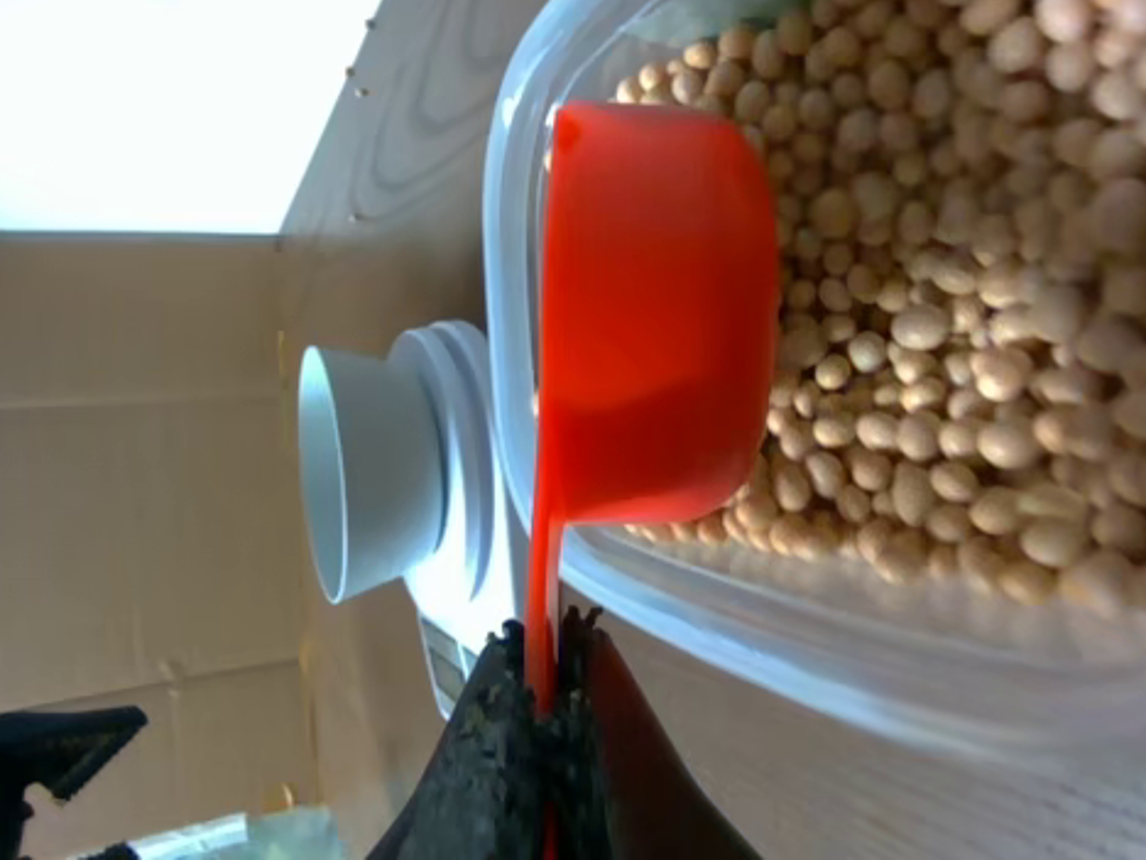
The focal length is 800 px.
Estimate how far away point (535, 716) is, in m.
0.08
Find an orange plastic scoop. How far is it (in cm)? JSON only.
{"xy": [662, 238], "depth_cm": 9.5}
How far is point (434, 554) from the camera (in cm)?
36.8
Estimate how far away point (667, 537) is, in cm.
15.3
